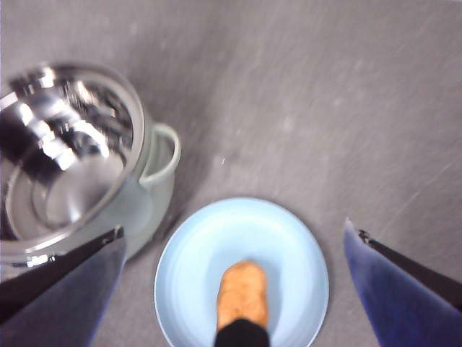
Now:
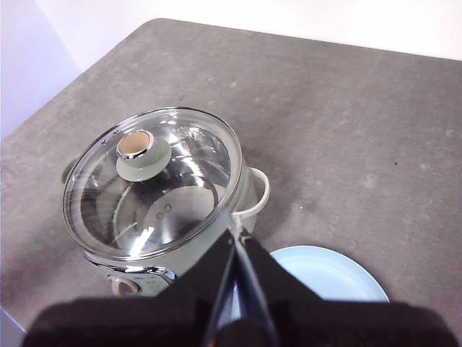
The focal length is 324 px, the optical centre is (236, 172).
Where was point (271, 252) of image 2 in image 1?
[196, 212]
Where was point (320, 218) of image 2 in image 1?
[243, 169]
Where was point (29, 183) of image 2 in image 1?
out of view
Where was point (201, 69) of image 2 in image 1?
[93, 12]
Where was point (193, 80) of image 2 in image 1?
[84, 26]
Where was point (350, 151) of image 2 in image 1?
[267, 94]
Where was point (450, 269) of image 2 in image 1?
[366, 199]
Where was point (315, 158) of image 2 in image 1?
[233, 105]
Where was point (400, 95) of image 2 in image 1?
[311, 28]
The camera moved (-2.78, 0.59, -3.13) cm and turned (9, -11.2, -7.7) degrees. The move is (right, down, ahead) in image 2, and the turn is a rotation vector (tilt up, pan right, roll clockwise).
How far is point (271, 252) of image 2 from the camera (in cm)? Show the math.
Match in image 1: (196, 212)
Lens distortion: small
With the camera's turn undone = (196, 212) rotated by (-9, 11.2, 7.7) degrees = (251, 263)
Parallax in x = 251 − 271 = -20 px
Pixels from centre = 251 − 236 = 15 px
Depth = (focal length × move right − pixels from centre × move ahead) ÷ parallax = (324 × (-2.78) − 15 × (-3.13)) ÷ (-20) = (-900.72 − (-46.95)) ÷ (-20) = -853.77 ÷ (-20) = 42.7 cm
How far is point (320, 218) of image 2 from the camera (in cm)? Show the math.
Match in image 1: (243, 169)
Lens distortion: small
With the camera's turn undone = (243, 169) rotated by (-9, 11.2, 7.7) degrees = (305, 226)
Parallax in x = 305 − 320 = -15 px
Pixels from centre = 305 − 236 = 69 px
Depth = (focal length × move right − pixels from centre × move ahead) ÷ parallax = (324 × (-2.78) − 69 × (-3.13)) ÷ (-15) = (-900.72 − (-215.97)) ÷ (-15) = -684.75 ÷ (-15) = 45.6 cm
